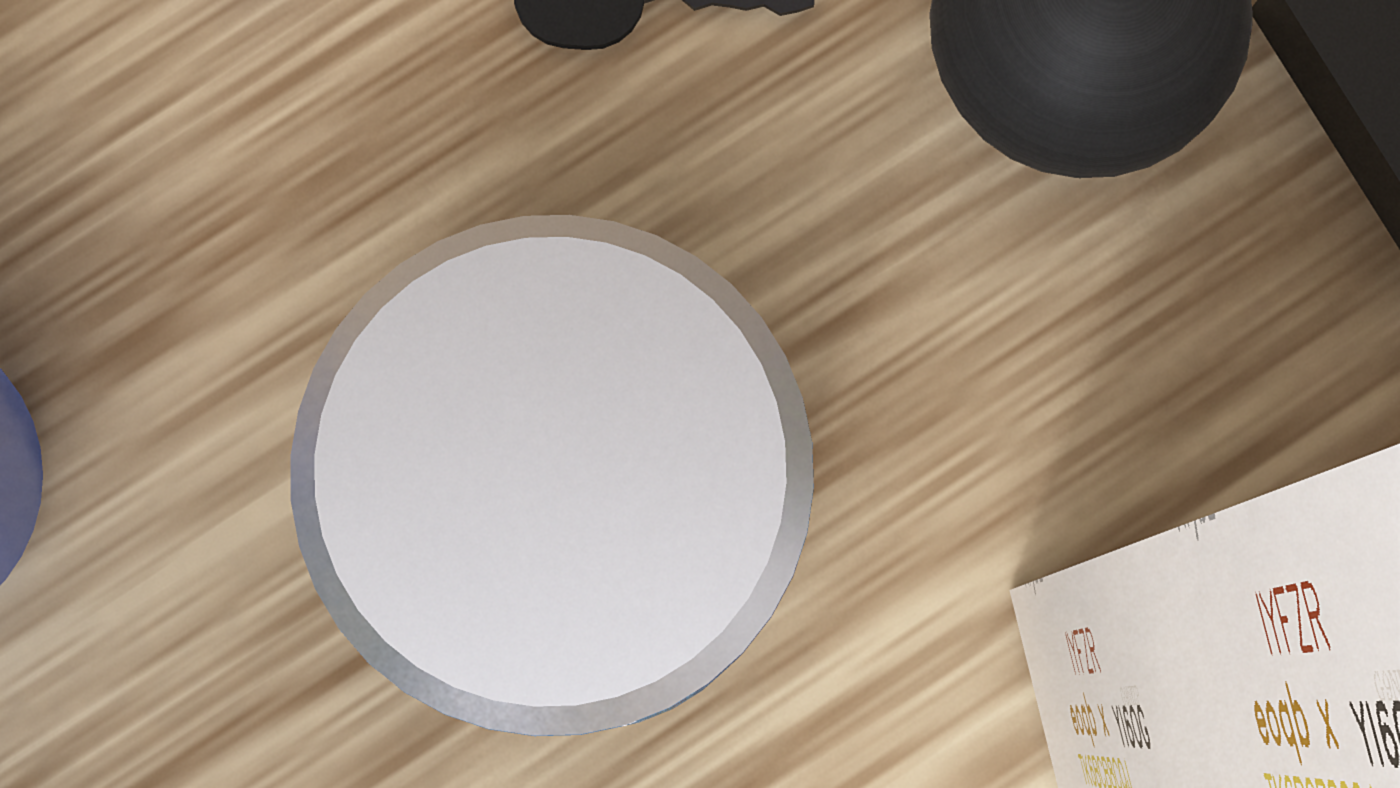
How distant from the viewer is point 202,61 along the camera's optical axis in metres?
0.46

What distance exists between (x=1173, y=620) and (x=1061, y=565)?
13.7 cm

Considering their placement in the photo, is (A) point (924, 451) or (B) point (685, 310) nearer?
(B) point (685, 310)

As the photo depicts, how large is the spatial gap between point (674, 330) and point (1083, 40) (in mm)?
106

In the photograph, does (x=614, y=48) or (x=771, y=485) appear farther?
(x=614, y=48)

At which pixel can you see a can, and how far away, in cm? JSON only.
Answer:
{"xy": [552, 475], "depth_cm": 33.6}

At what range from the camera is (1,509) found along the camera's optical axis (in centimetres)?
40.2

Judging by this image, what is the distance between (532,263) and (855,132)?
0.429 feet

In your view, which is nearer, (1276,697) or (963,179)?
(1276,697)

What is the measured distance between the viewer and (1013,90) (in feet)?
1.35

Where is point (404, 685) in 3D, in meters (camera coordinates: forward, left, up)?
(0.335, 0.041, -0.041)

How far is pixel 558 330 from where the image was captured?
33.8cm

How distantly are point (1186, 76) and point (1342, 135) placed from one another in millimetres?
56

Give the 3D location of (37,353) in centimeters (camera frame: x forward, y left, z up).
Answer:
(44.8, 12.3, 0.8)

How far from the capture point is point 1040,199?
454mm

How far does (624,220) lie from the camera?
0.45m

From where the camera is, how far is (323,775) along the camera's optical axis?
1.439 ft

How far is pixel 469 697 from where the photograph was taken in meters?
0.33
